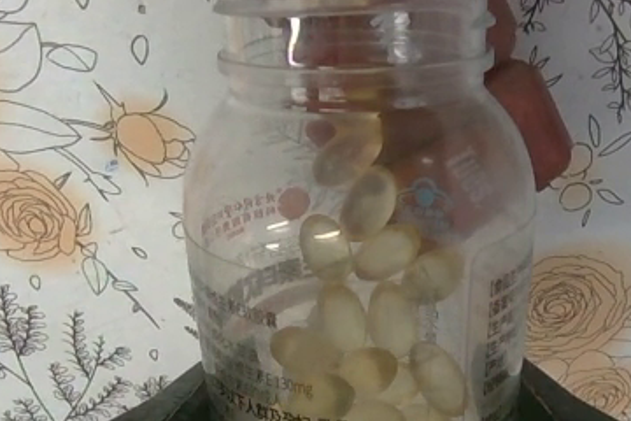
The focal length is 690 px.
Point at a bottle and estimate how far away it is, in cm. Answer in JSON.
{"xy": [360, 316], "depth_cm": 8.5}
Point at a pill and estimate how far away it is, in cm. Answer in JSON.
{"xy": [391, 249], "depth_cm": 8.2}
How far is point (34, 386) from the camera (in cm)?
20.2
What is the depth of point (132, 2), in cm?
13.7
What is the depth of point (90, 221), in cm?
16.8
